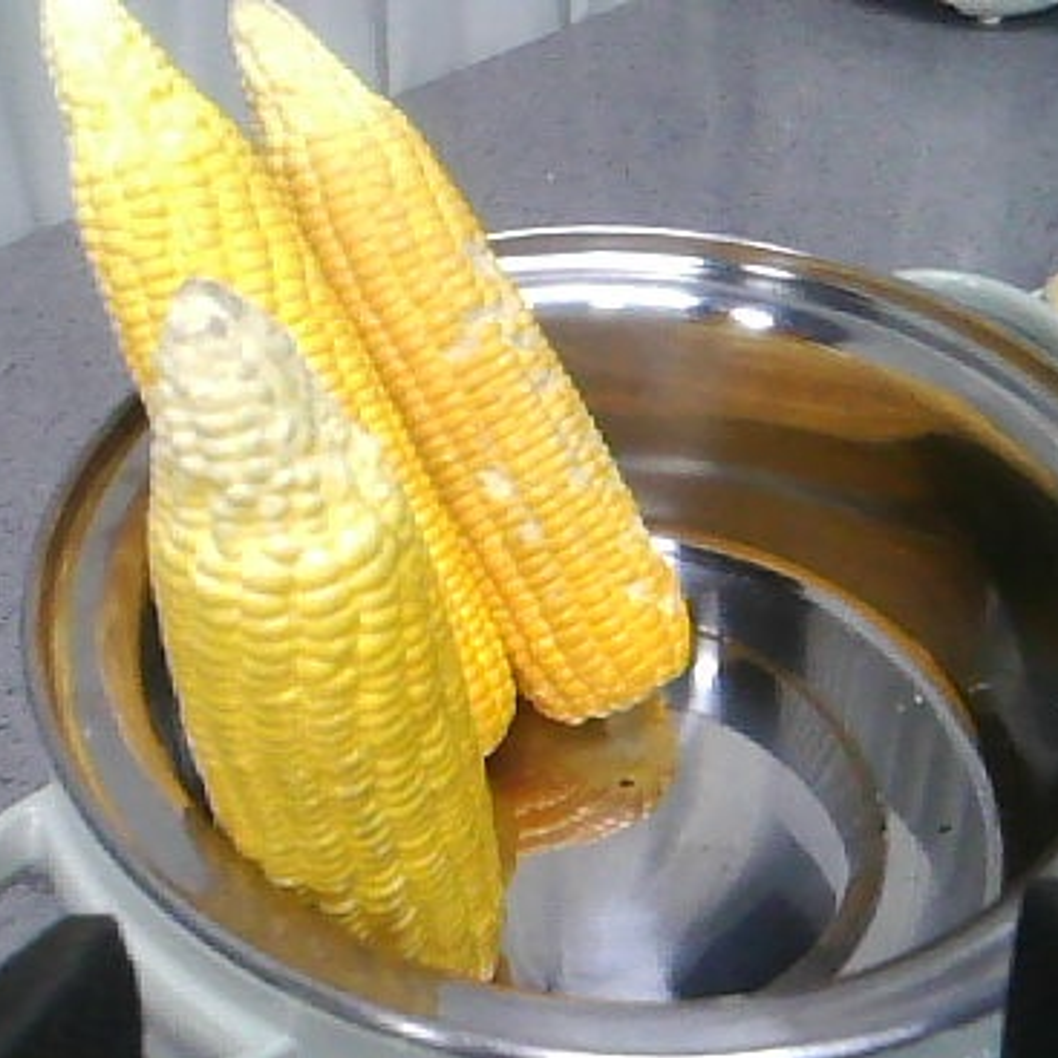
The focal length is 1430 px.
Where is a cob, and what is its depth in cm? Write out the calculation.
Pixel: (307, 632)
Edges: (170, 669), (442, 606)
Size in the image = √((442 - 170)² + (669 - 606)²) = 279 px
Physical size ≈ 4.3 cm
Distance = focal length · physical size / size in the image = 1430 · 4.3 / 279 = 22.0 cm
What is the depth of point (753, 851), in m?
0.361
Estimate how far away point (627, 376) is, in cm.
37.8
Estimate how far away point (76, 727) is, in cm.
25.8
